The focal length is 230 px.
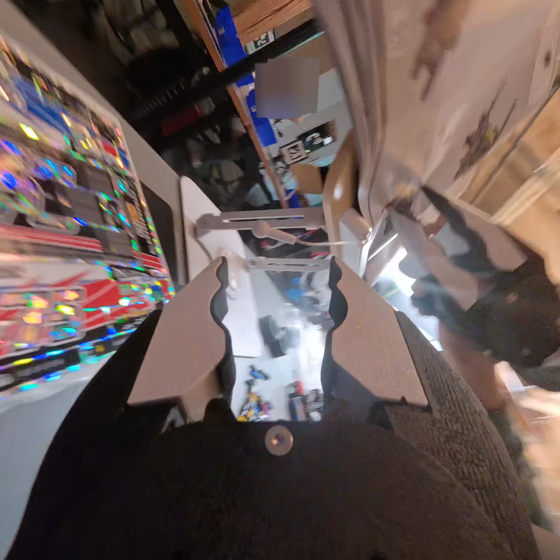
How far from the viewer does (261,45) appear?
7.299ft

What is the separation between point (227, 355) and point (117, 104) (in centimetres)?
194.3

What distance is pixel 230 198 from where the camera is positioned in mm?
2408

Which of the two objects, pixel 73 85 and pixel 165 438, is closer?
pixel 165 438

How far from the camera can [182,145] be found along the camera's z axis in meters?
1.913

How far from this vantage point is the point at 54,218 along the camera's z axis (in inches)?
4.98

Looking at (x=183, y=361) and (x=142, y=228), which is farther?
(x=142, y=228)

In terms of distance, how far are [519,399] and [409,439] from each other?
4.171 meters

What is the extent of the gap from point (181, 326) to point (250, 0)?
2545 mm

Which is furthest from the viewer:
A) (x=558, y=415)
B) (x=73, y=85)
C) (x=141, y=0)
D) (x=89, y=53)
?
(x=558, y=415)

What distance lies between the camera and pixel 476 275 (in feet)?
0.698

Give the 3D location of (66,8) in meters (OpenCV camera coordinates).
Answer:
(-1.139, -1.454, 1.256)

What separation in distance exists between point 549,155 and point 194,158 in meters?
3.648

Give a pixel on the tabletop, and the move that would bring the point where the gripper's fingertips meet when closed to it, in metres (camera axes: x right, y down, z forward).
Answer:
[24, 439], offset (-0.096, 0.075, -0.064)

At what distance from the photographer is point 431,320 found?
6.887ft

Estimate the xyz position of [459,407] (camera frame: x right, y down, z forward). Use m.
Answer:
(0.046, 0.033, 0.060)

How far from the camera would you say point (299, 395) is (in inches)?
15.94

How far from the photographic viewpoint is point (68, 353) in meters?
0.111
